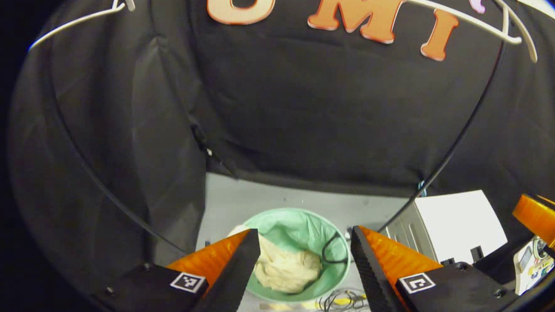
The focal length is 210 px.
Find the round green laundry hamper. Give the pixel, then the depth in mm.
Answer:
(306, 228), 769 mm

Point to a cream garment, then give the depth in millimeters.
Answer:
(285, 268), 794 millimeters

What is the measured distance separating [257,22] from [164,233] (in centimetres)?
107.0

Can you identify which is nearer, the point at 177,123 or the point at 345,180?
the point at 177,123

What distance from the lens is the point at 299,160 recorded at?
109.6 centimetres

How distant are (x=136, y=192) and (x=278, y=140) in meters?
0.721

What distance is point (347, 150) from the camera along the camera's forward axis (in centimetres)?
101.4

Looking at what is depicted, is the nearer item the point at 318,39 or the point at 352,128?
the point at 318,39

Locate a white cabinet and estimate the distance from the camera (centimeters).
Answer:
(451, 221), 51.0 centimeters

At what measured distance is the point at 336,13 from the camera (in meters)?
0.521

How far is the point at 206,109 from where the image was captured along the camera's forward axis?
91.0cm

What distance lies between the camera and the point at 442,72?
1.832 feet

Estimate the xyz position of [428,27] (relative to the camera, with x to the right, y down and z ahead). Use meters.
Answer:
(0.569, -0.566, 0.454)

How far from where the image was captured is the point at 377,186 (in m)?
1.176

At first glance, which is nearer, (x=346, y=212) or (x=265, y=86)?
(x=265, y=86)

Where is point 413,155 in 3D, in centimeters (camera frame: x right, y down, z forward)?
(73.5, 0.9, 91.3)

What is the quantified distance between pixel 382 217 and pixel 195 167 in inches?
45.63

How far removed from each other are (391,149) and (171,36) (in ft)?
4.030

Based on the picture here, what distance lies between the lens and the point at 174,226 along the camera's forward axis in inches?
33.25

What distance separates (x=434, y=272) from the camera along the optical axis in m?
0.056
